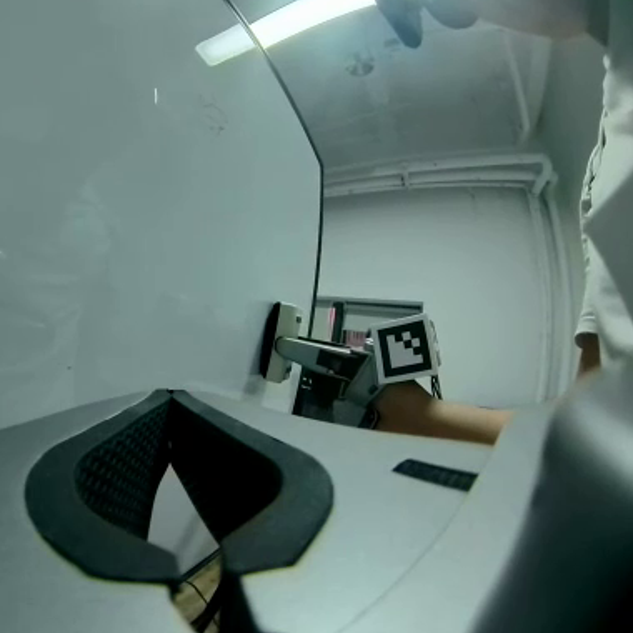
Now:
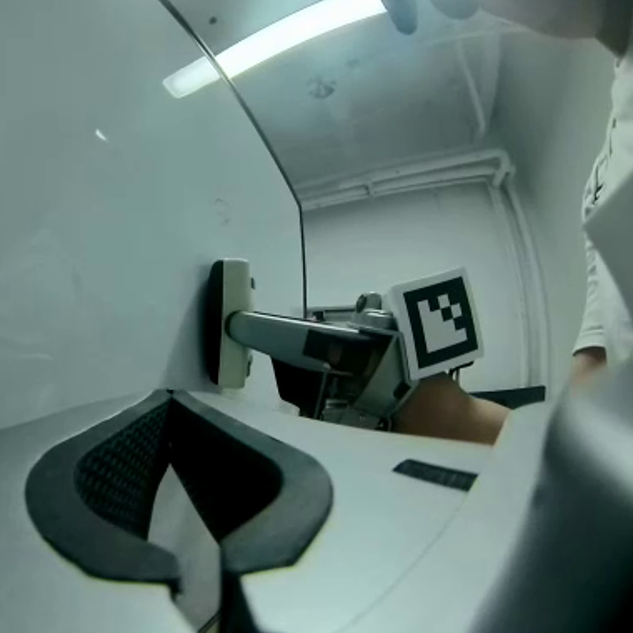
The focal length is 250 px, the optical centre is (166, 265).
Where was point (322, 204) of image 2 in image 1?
[354, 190]
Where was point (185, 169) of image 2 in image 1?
[171, 68]
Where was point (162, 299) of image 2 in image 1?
[123, 166]
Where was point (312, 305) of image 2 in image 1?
[326, 296]
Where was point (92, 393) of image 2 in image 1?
[22, 224]
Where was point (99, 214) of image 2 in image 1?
[64, 71]
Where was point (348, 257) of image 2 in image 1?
[376, 249]
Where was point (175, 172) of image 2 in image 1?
[158, 66]
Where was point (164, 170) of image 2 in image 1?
[144, 61]
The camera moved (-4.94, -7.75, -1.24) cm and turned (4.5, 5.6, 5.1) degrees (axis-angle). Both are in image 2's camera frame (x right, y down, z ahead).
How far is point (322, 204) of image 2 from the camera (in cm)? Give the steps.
In image 1: (354, 190)
Lens distortion: too large to triangulate
Estimated depth ≈ 229.1 cm
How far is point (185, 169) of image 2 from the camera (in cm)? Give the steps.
In image 1: (171, 68)
Lens distortion: too large to triangulate
Estimated depth ≈ 22.6 cm
